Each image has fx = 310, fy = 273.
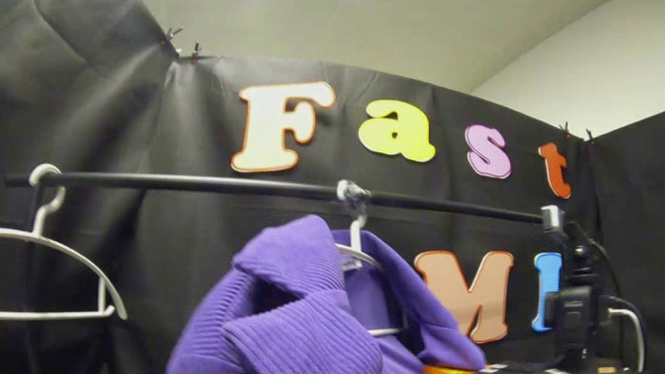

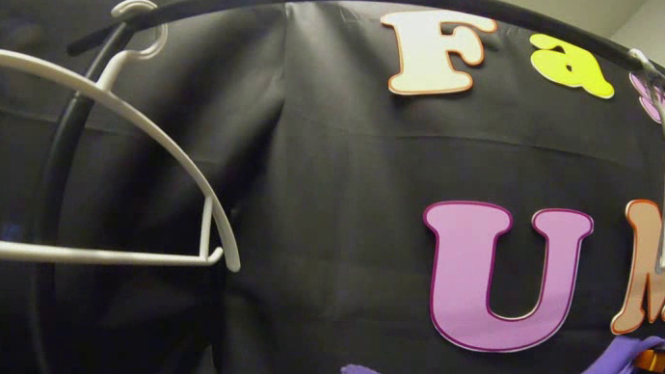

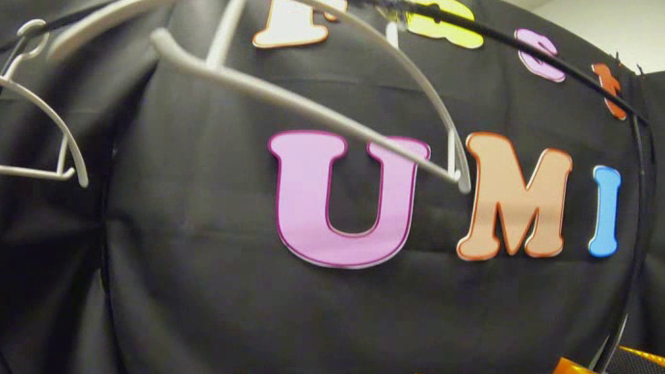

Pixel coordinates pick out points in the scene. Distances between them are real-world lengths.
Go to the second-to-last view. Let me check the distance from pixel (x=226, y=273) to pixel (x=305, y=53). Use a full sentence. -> Pixel (x=226, y=273) and pixel (x=305, y=53) sit about 0.553 m from each other.
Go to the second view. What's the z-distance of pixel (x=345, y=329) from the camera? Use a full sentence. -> The camera is separated from pixel (x=345, y=329) by 0.424 m.
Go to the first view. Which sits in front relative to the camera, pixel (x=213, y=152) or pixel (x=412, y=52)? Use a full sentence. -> When pixel (x=213, y=152) and pixel (x=412, y=52) are compared by distance to the camera, the closer is pixel (x=213, y=152).
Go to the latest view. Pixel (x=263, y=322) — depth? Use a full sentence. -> Pixel (x=263, y=322) has a depth from the camera of 0.511 m.
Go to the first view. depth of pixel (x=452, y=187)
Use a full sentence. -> The distance from the camera to pixel (x=452, y=187) comes out to 0.802 m.
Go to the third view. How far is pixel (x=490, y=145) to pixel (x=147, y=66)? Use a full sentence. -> From pixel (x=490, y=145) to pixel (x=147, y=66) it is 0.723 m.
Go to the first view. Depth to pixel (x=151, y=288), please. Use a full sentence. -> In camera coordinates, pixel (x=151, y=288) has a depth of 0.555 m.
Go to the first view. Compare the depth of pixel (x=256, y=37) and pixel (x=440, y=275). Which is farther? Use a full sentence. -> Between pixel (x=256, y=37) and pixel (x=440, y=275), the more distant from the lens is pixel (x=256, y=37).
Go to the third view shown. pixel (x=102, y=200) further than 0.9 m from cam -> No.
